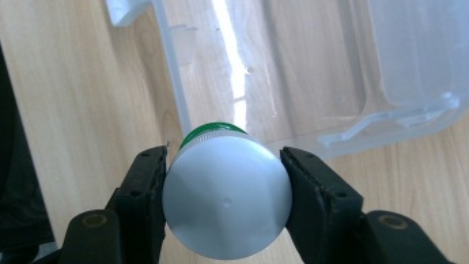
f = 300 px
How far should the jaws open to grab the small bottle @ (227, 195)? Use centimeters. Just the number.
3.9
